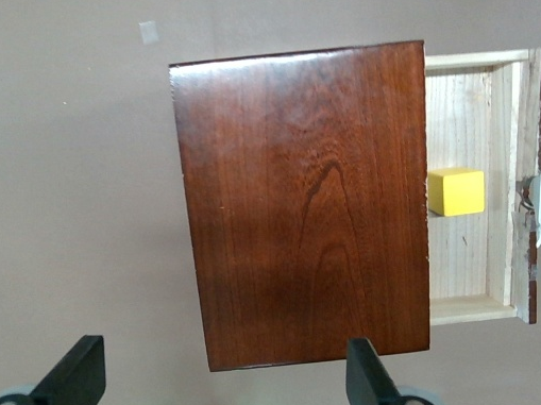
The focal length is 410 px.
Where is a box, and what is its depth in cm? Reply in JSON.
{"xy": [302, 201], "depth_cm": 43.7}
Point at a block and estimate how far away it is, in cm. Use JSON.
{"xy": [455, 191], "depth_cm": 47.7}
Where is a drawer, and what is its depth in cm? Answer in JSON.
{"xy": [467, 265], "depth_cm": 54.7}
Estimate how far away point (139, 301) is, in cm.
67.9
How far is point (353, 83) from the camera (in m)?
0.415
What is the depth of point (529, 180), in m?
0.470
